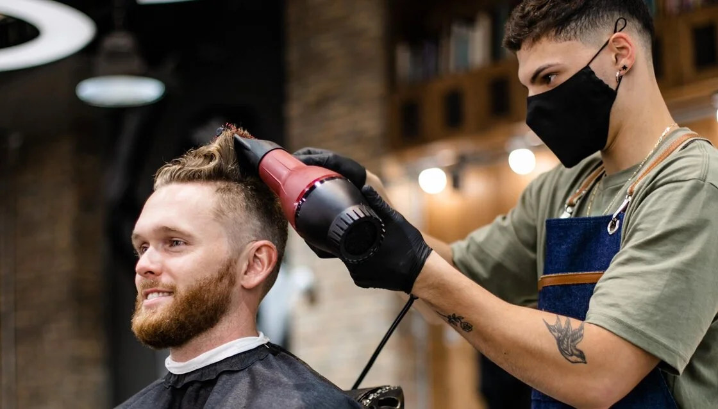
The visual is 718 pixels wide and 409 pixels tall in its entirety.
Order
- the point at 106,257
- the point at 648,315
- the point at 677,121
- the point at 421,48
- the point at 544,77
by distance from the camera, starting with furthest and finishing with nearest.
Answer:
the point at 106,257
the point at 421,48
the point at 677,121
the point at 544,77
the point at 648,315

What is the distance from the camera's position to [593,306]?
1.56m

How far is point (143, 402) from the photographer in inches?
77.9

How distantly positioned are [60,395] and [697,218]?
712 cm

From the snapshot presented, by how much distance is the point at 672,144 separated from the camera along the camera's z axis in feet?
5.70

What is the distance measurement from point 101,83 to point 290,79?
1.97 m

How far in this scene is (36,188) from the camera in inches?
328

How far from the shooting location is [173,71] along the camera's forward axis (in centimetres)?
657

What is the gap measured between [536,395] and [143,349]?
5.84 meters

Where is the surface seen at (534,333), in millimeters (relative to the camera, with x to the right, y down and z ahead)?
(307, 225, 1574)

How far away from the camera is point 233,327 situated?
1.94 meters

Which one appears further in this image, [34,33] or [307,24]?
[307,24]

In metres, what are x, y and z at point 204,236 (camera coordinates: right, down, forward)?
(-0.33, 0.07, 1.94)

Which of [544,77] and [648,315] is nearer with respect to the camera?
[648,315]

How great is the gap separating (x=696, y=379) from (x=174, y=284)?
1043mm

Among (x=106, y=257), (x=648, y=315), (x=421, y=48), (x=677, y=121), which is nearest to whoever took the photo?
(x=648, y=315)

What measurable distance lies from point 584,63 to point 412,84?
166 inches

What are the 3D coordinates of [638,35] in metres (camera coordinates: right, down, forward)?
(0.57, -0.34, 1.83)

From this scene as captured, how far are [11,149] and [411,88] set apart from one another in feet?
15.0

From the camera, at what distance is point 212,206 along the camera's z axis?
197 cm

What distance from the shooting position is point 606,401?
1.55m

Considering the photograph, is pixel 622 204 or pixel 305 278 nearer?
pixel 622 204

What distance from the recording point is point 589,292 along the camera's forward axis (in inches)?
68.2
